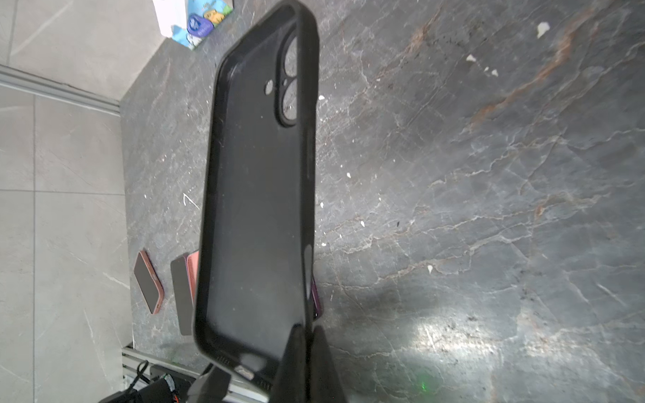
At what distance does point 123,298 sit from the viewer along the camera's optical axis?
695 millimetres

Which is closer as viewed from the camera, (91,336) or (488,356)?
(488,356)

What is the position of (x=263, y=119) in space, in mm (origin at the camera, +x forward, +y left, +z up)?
(120, 31, 39)

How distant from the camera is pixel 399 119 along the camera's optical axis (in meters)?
0.258

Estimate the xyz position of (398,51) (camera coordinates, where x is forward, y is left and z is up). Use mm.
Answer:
(260, -81, 151)

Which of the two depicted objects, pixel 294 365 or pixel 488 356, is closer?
pixel 294 365

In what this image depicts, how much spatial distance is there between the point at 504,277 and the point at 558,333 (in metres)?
0.047

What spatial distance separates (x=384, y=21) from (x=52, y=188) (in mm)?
904

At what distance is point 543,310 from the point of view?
198 millimetres

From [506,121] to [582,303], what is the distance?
14.0 centimetres

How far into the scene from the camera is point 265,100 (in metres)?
0.121

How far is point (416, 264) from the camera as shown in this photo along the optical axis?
24.6cm

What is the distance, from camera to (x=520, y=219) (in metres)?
0.206

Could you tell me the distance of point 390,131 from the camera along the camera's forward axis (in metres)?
0.263

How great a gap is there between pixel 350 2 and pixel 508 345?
0.370m

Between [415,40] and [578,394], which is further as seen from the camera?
[415,40]

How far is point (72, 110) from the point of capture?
680mm

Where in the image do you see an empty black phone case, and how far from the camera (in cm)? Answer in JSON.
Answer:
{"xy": [258, 193], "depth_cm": 11.8}
